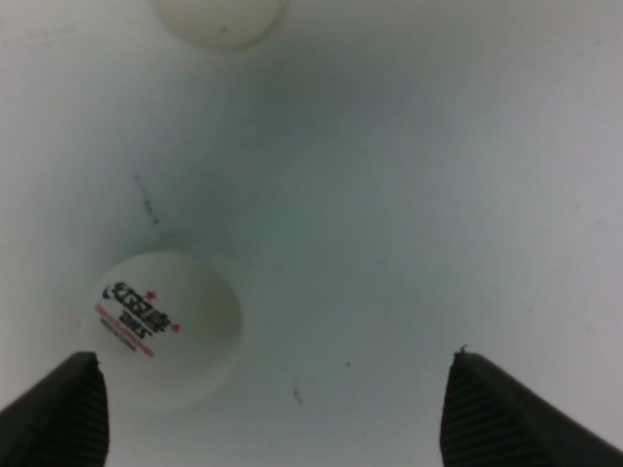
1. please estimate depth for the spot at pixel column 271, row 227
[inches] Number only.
7.4
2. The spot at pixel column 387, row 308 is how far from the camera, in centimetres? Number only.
19.9
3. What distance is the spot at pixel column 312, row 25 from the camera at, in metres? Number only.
0.208
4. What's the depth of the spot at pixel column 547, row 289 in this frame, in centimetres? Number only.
22.3
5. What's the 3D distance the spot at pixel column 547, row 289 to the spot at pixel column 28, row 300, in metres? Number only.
0.166
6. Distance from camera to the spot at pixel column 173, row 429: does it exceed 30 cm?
no
